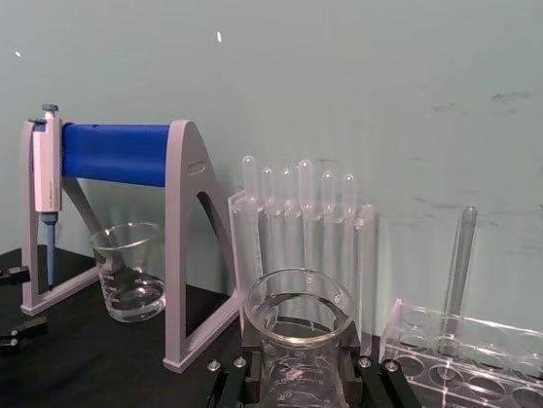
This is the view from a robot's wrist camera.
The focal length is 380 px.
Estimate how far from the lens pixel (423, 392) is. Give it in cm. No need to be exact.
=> Pixel (423, 392) has a depth from the camera of 37 centimeters.
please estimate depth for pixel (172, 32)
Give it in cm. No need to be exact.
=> The range from the camera to pixel (172, 32) is 48 centimeters.
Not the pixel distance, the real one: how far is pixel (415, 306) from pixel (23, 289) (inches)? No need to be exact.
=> The straight-line distance between pixel (415, 306) and pixel (23, 289) is 21 inches.
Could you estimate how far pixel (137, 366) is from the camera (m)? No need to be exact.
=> The camera is separated from pixel (137, 366) by 0.44 meters.
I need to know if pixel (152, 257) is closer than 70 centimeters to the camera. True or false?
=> true
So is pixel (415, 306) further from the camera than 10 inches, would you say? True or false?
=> true
